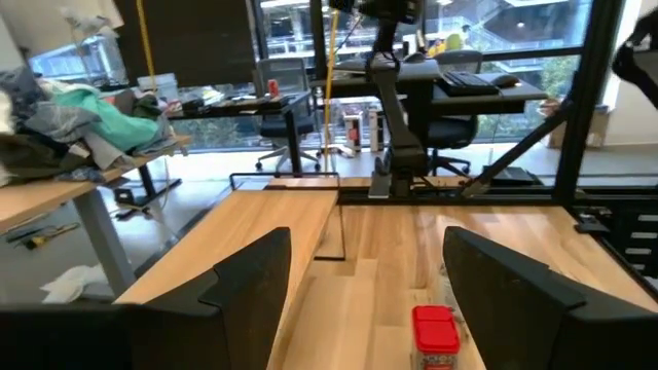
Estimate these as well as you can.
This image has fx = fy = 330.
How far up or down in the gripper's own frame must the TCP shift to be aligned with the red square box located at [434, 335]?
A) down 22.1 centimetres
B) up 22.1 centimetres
A
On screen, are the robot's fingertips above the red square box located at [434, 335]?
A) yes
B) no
A
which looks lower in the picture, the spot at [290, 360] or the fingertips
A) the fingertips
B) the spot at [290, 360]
B
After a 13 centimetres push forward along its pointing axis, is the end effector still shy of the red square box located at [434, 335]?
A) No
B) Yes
B
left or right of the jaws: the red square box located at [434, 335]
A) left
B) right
B
